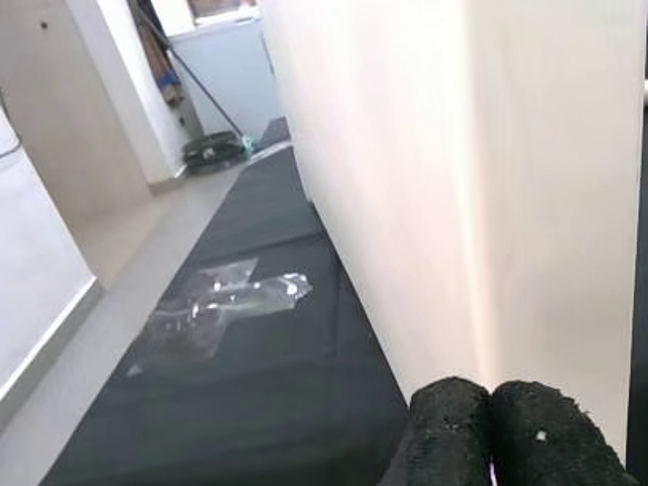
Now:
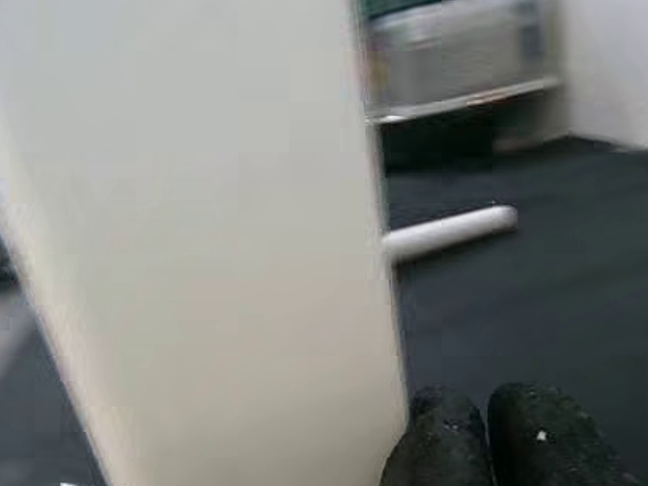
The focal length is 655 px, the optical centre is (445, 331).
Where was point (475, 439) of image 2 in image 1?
on the gripper
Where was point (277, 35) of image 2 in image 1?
out of view
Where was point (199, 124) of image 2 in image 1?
out of view
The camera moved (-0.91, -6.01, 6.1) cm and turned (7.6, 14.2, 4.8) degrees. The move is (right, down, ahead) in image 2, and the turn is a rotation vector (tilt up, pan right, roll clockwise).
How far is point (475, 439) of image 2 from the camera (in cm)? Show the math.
Same point in image 1: it moves with the camera, so can't triangulate
Estimated depth ≈ 7.7 cm
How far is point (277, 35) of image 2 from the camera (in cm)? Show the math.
Same point in image 1: out of view, so can't triangulate
Estimated depth ≈ 6.9 cm
